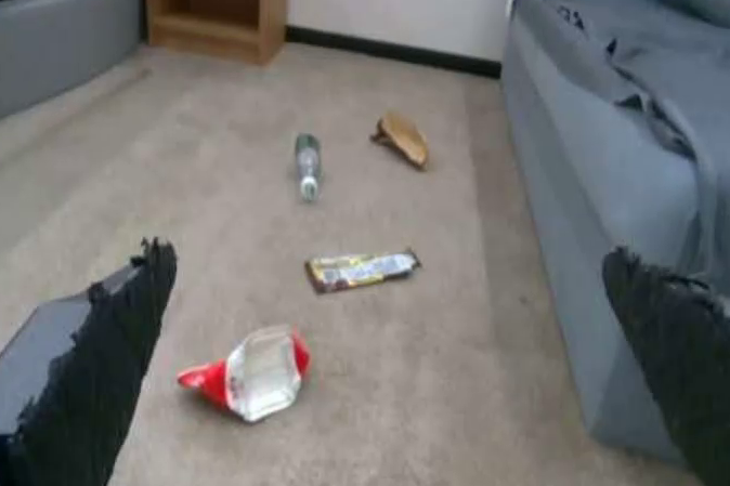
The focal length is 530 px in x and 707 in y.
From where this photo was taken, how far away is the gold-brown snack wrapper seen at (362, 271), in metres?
0.902m
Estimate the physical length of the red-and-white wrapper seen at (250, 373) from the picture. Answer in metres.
0.129m
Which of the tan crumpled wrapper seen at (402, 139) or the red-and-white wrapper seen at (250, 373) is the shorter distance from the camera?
The red-and-white wrapper
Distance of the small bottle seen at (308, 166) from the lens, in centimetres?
110.3cm
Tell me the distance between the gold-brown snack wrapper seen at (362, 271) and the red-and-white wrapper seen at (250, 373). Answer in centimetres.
31.3cm
